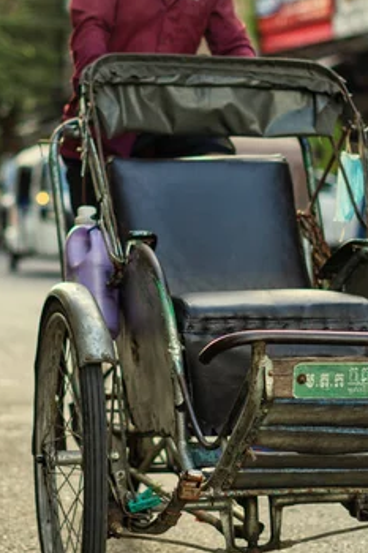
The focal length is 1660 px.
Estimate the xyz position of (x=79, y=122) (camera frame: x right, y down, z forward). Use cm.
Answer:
(-31, -46, 495)

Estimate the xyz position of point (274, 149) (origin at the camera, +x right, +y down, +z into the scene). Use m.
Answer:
(0.35, -0.50, 6.46)

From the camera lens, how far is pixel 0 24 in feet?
135

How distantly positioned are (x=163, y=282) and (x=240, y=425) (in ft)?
1.85

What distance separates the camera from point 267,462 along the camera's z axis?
4.00m

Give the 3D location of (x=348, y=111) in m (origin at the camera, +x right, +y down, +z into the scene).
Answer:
(0.51, -0.52, 5.17)

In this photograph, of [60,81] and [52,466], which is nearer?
[52,466]

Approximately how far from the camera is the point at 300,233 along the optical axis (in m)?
5.24

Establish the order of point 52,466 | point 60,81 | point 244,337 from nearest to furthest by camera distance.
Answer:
point 244,337
point 52,466
point 60,81

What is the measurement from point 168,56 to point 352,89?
91.6 ft

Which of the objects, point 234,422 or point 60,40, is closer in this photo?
point 234,422

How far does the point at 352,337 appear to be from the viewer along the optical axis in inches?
150

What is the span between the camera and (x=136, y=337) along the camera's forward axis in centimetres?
461

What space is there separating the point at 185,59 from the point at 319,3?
2490cm

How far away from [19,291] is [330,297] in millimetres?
15263

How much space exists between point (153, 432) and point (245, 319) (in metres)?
0.46

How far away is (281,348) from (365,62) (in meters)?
27.1

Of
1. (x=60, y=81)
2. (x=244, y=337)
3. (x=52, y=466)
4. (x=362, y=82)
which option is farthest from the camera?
(x=60, y=81)

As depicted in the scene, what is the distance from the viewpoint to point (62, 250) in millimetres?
5061

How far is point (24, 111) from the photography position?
44190 mm

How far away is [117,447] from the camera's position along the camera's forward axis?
16.5 feet

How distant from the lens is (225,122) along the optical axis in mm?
5197

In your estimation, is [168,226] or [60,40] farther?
[60,40]
